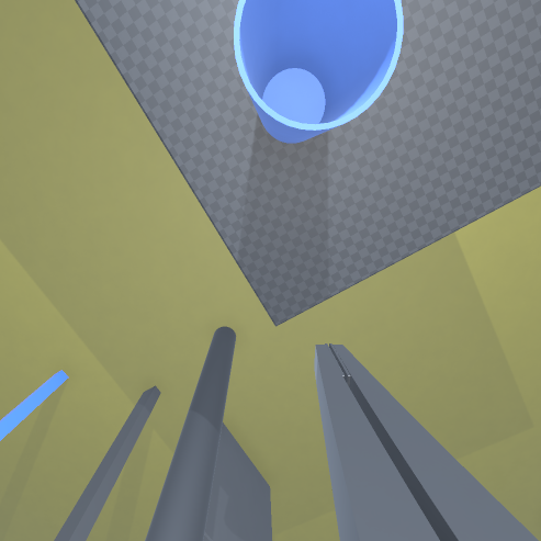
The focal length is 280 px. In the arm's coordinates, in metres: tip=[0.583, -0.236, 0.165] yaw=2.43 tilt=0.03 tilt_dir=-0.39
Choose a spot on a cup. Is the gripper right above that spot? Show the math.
Cup: pixel (316, 44)
Spot straight below the gripper: (289, 271)
Gap right in the image ≈ 0.010 m
Gap up in the image ≈ 0.174 m
Image right, in the arm's axes = (cos(yaw), sin(yaw)) = (cos(2.43), sin(2.43)) = (-0.757, 0.653)
Image up, in the arm's axes = (-sin(yaw), cos(yaw)) = (-0.653, -0.757)
Move = gap right × image right + gap up × image up = 0.010 × (-0.757, 0.653) + 0.174 × (-0.653, -0.757) = (-0.121, -0.125) m
New position = tip + move = (0.583, -0.236) + (-0.121, -0.125) = (0.462, -0.361) m
Length of the move = √((-0.121)² + (-0.125)²) = 0.174 m
Lined up (within 0.02 m)? 0.174 ≥ 0.02, so no
